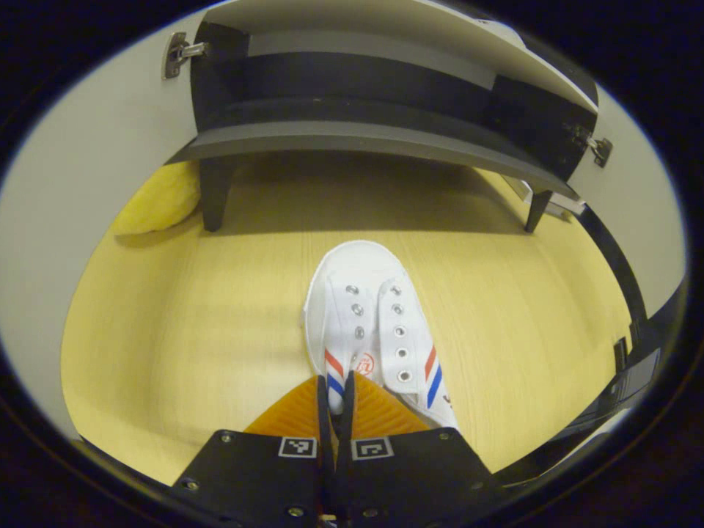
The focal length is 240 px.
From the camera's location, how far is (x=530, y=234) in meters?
0.31

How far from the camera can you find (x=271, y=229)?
225mm

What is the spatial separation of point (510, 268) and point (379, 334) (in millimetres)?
213

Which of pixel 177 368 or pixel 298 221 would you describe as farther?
pixel 298 221

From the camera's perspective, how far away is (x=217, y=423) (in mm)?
109

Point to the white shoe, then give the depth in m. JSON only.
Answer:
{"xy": [373, 330], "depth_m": 0.143}

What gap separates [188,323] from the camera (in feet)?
0.50

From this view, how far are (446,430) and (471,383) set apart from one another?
0.391 ft

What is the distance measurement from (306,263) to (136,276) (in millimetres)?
180

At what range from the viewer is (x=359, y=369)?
0.13 meters

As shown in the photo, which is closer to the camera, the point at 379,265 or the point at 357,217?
the point at 379,265

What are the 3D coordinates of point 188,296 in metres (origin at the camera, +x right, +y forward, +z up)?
(-0.139, 0.164, -0.032)

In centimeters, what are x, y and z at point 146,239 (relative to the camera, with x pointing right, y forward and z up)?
(-23.2, 18.8, 3.3)

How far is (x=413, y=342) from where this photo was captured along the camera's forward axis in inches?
5.38

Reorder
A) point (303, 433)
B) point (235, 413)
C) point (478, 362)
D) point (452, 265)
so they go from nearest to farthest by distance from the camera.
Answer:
point (303, 433), point (235, 413), point (478, 362), point (452, 265)

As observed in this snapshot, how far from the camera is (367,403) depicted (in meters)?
0.09

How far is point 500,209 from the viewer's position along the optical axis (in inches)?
13.01

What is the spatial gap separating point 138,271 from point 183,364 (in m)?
0.12

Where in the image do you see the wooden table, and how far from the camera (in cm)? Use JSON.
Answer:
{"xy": [197, 330], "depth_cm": 15.0}
